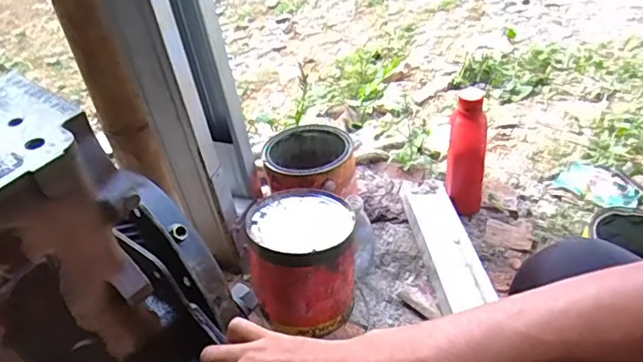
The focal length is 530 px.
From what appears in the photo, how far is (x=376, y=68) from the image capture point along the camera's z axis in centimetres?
178.3

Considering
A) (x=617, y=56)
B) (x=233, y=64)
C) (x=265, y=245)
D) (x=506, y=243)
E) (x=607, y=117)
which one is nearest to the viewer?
(x=265, y=245)

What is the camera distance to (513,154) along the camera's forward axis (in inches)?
45.21

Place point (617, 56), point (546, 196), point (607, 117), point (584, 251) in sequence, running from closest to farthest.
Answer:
1. point (584, 251)
2. point (546, 196)
3. point (607, 117)
4. point (617, 56)

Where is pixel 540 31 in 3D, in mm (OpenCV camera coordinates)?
(621, -422, 1514)

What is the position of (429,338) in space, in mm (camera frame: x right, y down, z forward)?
(73, 107, 361)

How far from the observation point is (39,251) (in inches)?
11.89

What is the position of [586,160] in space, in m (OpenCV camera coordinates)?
(0.513, -0.039, 1.034)

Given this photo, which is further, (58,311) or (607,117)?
(607,117)

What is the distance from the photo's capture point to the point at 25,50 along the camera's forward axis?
2234mm

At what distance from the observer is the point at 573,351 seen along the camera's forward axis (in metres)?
0.334

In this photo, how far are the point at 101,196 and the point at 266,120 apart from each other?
1.291 m

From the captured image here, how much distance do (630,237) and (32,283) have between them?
75.0cm

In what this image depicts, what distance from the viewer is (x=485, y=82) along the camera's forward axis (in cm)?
136.8

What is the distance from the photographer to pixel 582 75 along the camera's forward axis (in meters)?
1.281

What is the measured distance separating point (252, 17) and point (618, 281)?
6.941ft

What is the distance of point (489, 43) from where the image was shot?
1652mm

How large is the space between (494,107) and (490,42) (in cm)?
44.0

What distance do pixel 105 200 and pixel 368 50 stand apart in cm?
172.8

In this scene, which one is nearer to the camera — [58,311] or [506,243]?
[58,311]

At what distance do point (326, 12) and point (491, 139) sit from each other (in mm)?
1238

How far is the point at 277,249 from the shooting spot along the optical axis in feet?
2.234

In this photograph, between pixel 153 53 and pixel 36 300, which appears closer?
pixel 36 300
